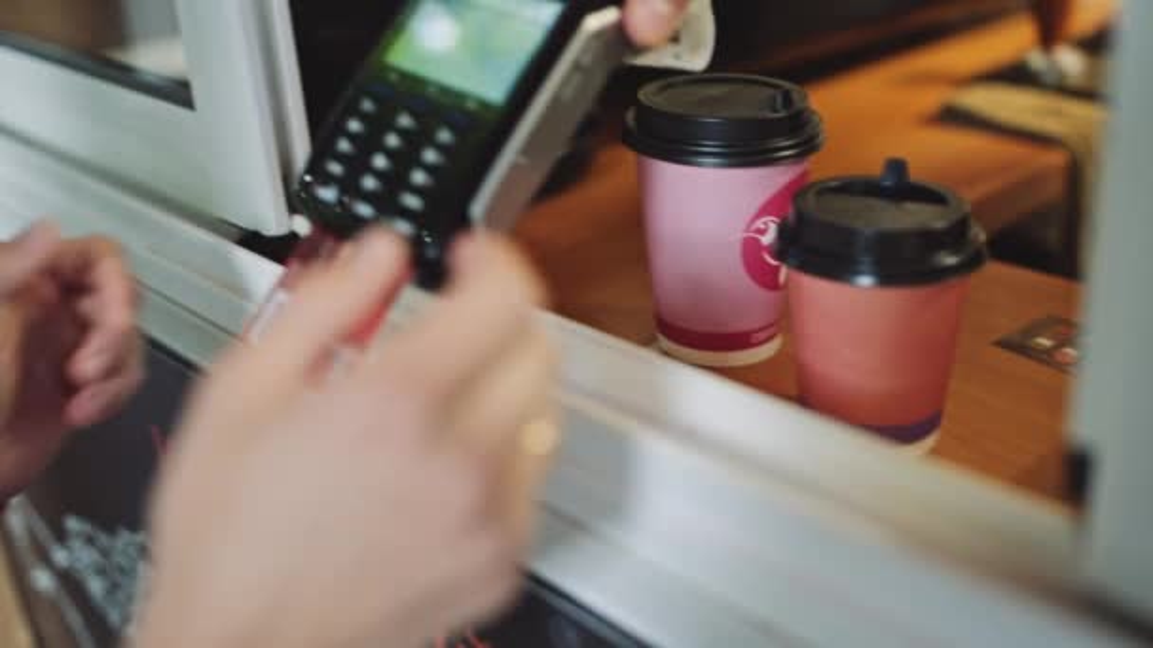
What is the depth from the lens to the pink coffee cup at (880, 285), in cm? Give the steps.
Edge pixels: (889, 158), (889, 439)
Actual size across the line of sight ~ 11.6 cm
Apparent size = 439 - 158 = 281 px
Focal length ~ 1160 px
Distance = focal length * actual size / apparent size = 1160 * 11.6 / 281 = 47.9 cm
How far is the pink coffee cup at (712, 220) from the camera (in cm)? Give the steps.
Edge pixels: (723, 73), (723, 367)
Actual size across the line of sight ~ 14.1 cm
Apparent size = 367 - 73 = 294 px
Distance = focal length * actual size / apparent size = 1160 * 14.1 / 294 = 55.6 cm
